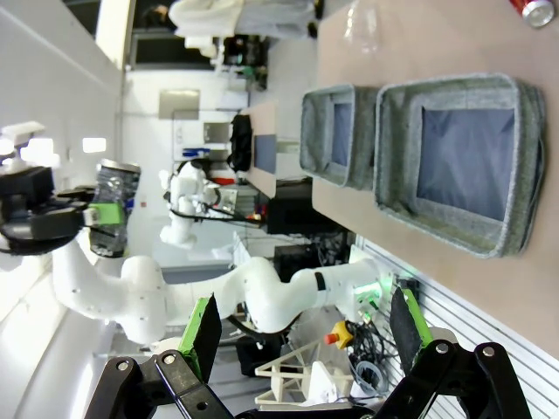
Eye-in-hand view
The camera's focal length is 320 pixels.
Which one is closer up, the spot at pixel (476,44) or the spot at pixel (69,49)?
the spot at pixel (476,44)

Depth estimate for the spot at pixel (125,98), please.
approximately 17.7 feet

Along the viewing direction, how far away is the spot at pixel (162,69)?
approximately 17.9 feet

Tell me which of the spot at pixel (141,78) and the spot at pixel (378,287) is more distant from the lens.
the spot at pixel (141,78)

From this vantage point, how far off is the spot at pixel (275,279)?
approximately 2.8 feet

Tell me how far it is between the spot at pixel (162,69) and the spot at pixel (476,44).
approximately 20.5 feet

